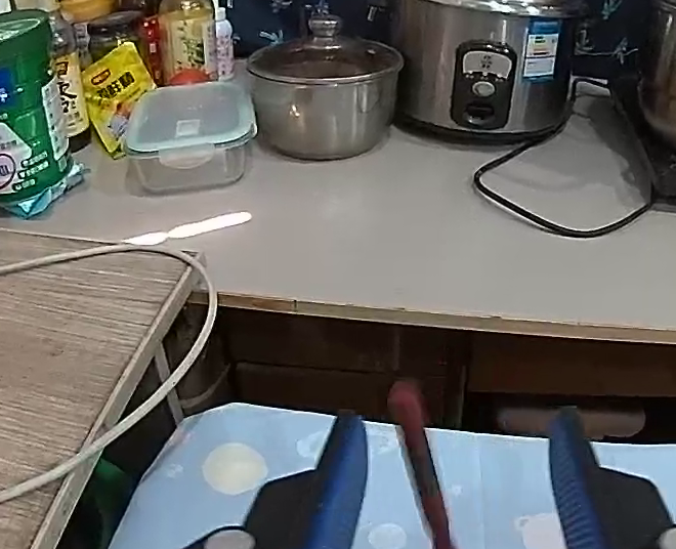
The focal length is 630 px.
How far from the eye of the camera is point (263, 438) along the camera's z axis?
0.45 metres

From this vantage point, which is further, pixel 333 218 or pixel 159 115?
pixel 159 115

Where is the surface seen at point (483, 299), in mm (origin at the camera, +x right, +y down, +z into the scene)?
(122, 21, 519)

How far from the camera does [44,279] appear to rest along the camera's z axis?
0.51 metres

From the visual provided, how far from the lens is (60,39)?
0.71 m

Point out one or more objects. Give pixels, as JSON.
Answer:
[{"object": "red chopstick", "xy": [445, 539]}]

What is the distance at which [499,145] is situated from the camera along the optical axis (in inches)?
29.77

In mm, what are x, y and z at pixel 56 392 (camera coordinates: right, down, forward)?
(-199, 81, 404)

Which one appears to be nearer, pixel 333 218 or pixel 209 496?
pixel 209 496

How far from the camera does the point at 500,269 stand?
0.55 meters

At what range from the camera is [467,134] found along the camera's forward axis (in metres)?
0.74

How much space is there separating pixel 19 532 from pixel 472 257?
0.44 meters

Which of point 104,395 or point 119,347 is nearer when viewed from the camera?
point 104,395

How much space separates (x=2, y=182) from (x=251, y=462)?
1.402 ft

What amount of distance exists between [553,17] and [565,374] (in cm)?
41.3

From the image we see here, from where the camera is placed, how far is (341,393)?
0.73 m

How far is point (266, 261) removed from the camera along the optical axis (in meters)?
0.57

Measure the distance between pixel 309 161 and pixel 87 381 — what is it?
0.41 m
